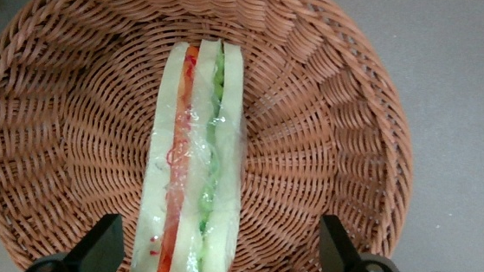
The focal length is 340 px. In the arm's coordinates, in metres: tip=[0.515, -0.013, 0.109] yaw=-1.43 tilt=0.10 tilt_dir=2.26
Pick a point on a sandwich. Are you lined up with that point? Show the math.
Sandwich: at (194, 178)
Where the gripper would land: (225, 217)
Error right in the image ≈ -0.017 m
Error up in the image ≈ 0.017 m
Image right, in the arm's axes = (cos(yaw), sin(yaw)) = (cos(-1.43), sin(-1.43)) = (0.140, -0.990)
Image up, in the arm's axes = (-sin(yaw), cos(yaw)) = (0.990, 0.140)
Move = error right × image right + error up × image up = -0.017 × (0.140, -0.990) + 0.017 × (0.990, 0.140) = (0.014, 0.019) m
New position = tip + move = (0.515, -0.013) + (0.014, 0.019) = (0.529, 0.006) m
Distance to move = √(0.014² + 0.019²) = 0.024 m
Lined up (within 0.02 m)? 0.024 ≥ 0.02, so no
